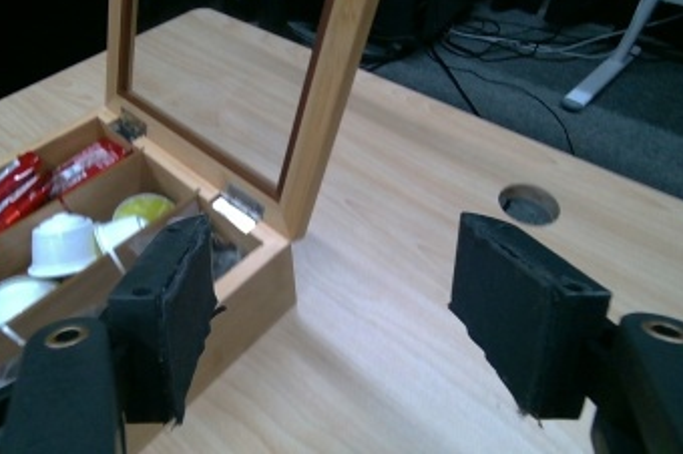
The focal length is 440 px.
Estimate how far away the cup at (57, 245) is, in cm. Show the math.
True size ≈ 3.9 cm
Edges: (33, 245), (95, 245)
Size in pixels = 95 − 33 = 62 px
Distance from the camera = focal length × true size ÷ size in pixels = 440 × 3.9 ÷ 62 = 27.7 cm
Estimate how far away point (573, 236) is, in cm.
35.3
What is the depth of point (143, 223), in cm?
30.7
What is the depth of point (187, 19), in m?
0.323
